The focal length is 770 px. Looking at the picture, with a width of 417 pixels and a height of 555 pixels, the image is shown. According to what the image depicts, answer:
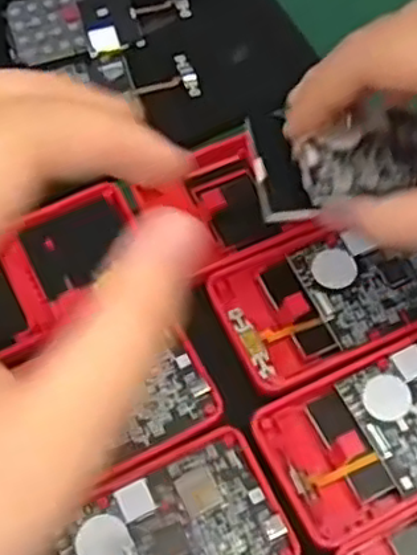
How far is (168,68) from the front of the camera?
1.638ft

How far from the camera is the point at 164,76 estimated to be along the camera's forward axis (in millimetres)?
496

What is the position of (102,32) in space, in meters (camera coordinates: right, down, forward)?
(-0.066, -0.156, 0.513)

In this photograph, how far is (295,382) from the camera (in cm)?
31.4

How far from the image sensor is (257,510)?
291 mm

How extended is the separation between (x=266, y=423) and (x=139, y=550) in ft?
0.22

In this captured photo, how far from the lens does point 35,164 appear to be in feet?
0.52

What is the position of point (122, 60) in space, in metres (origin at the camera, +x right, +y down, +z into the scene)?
(-0.053, -0.136, 0.503)

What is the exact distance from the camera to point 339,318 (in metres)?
0.33

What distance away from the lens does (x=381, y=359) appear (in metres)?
0.32

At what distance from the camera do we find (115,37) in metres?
0.51

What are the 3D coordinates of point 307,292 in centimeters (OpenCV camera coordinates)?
(4.4, 0.7, 33.6)

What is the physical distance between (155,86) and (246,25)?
75 mm

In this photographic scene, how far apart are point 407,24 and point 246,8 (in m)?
0.29

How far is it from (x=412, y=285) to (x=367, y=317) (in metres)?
0.03

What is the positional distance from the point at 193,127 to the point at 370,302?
190 millimetres

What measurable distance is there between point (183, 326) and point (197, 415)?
3.9 centimetres

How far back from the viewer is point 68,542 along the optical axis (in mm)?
294
